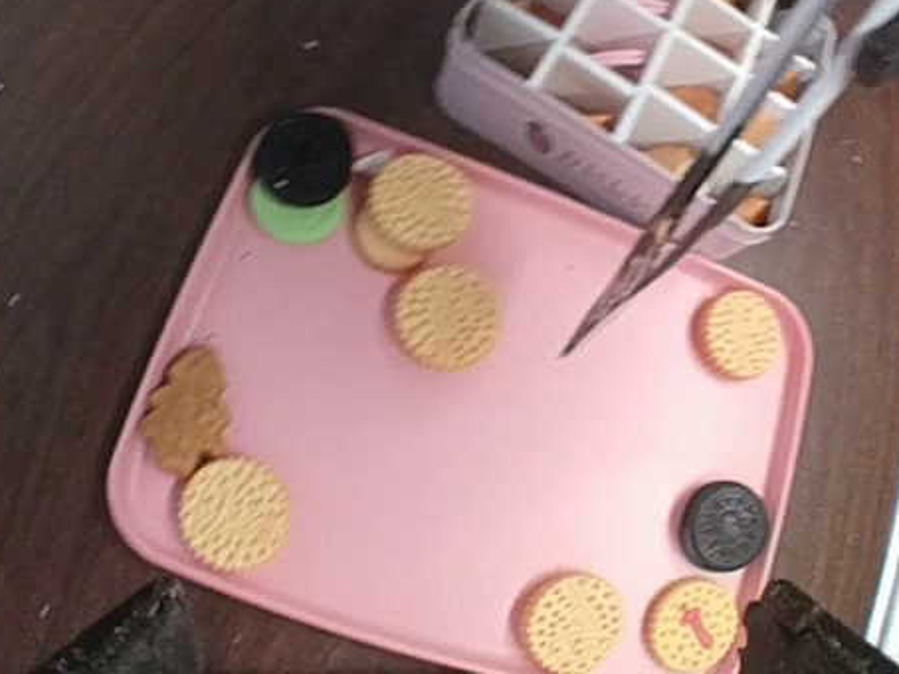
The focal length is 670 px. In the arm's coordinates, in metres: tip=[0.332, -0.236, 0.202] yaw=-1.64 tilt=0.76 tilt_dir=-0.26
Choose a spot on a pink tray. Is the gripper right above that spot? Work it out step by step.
Pink tray: pixel (408, 480)
Going straight down, the gripper lands at: (394, 543)
Gap right in the picture ≈ 0.006 m
Gap up in the picture ≈ 0.027 m
Picture right, in the arm's axes = (cos(yaw), sin(yaw)) = (cos(-1.64), sin(-1.64)) = (-0.069, -0.998)
Picture up, in the arm's axes = (-sin(yaw), cos(yaw)) = (0.998, -0.069)
Move = gap right · picture right + gap up · picture up = 0.006 · (-0.069, -0.998) + 0.027 · (0.998, -0.069) = (0.027, -0.008) m
Goal = tip + move = (0.332, -0.236) + (0.027, -0.008) = (0.359, -0.244) m
Length of the move = √(0.027² + (-0.008)²) = 0.028 m
Lined up (within 0.02 m)? 0.028 ≥ 0.02, so no
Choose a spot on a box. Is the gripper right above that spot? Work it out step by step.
Box: pixel (507, 113)
Going straight down, the gripper lands at: (394, 543)
Gap right in the picture ≈ 0.046 m
Gap up in the picture ≈ 0.194 m
Picture right, in the arm's axes = (cos(yaw), sin(yaw)) = (cos(-1.64), sin(-1.64)) = (-0.069, -0.998)
Picture up, in the arm's axes = (-sin(yaw), cos(yaw)) = (0.998, -0.069)
Move = gap right · picture right + gap up · picture up = 0.046 · (-0.069, -0.998) + 0.194 · (0.998, -0.069) = (0.190, -0.059) m
Goal = tip + move = (0.332, -0.236) + (0.190, -0.059) = (0.522, -0.295) m
Length of the move = √(0.190² + (-0.059)²) = 0.199 m
Lined up (within 0.02 m)? 0.199 ≥ 0.02, so no
